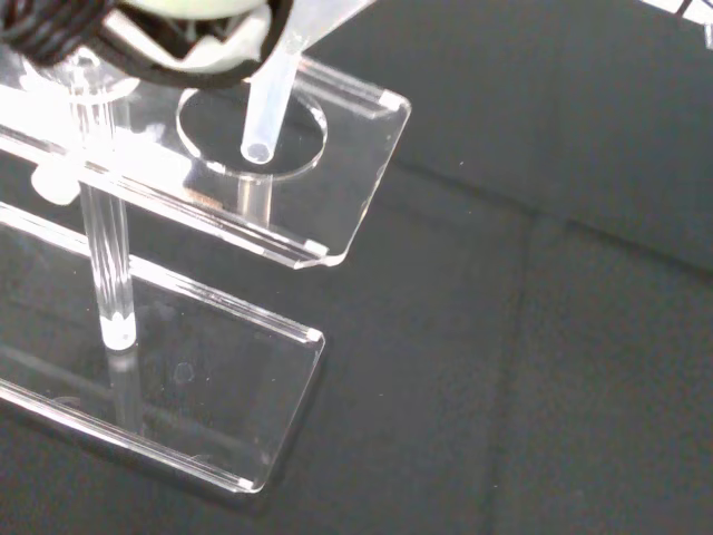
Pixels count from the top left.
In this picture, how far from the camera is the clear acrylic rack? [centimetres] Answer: 20.2 centimetres
